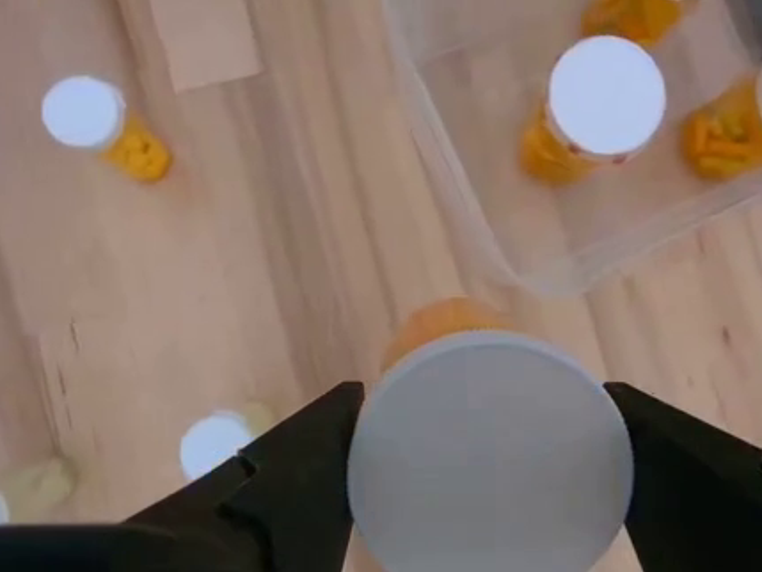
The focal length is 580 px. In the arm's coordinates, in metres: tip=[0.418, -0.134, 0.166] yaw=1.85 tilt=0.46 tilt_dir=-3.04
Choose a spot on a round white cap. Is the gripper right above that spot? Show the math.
Round white cap: at (492, 453)
Spot straight below the gripper: (494, 402)
Offset right in the image ≈ -0.005 m
Offset up in the image ≈ -0.006 m
Image right, in the arm's axes = (cos(yaw), sin(yaw)) = (cos(1.85), sin(1.85)) = (-0.276, 0.961)
Image up, in the arm's axes = (-sin(yaw), cos(yaw)) = (-0.961, -0.276)
Move = offset right × image right + offset up × image up = -0.005 × (-0.276, 0.961) + (-0.006) × (-0.961, -0.276) = (0.007, -0.003) m
New position = tip + move = (0.418, -0.134) + (0.007, -0.003) = (0.425, -0.137) m
Length of the move = √(0.007² + (-0.003)²) = 0.008 m
Lined up (within 0.02 m)? 0.008 < 0.02, so yes
